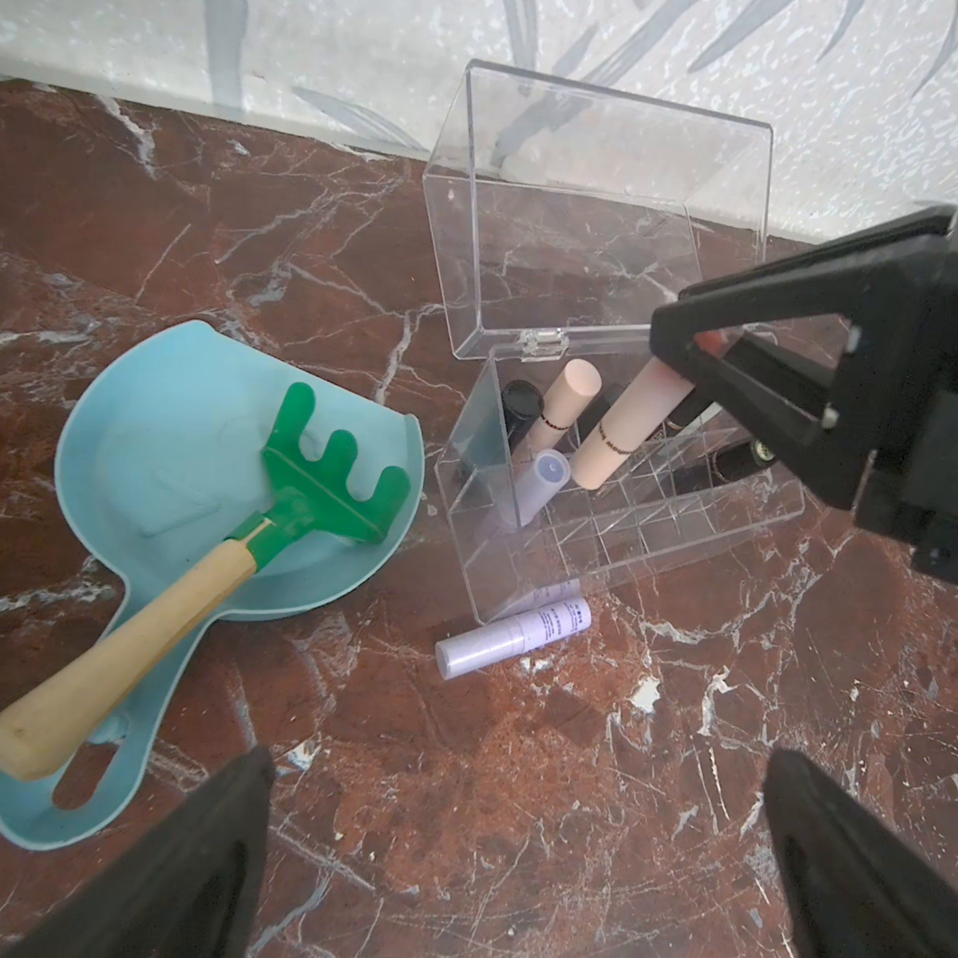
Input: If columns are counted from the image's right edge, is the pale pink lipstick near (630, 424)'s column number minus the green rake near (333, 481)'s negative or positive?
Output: negative
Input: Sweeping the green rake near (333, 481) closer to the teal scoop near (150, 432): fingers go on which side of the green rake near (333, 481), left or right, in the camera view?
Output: right
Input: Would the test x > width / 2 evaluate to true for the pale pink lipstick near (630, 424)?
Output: yes
